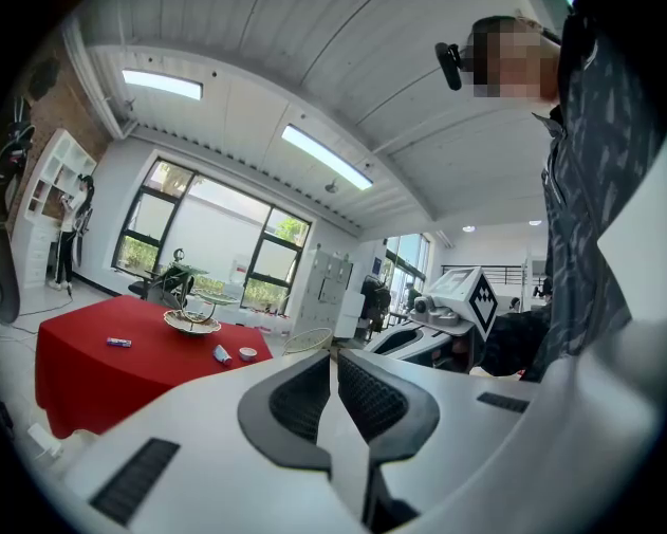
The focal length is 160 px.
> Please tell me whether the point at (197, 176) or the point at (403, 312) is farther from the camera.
The point at (403, 312)
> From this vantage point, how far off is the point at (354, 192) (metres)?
2.70 m
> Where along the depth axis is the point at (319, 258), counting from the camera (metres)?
2.97 m
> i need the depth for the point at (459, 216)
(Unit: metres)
2.06 m
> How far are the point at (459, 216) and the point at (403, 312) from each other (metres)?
3.48 m
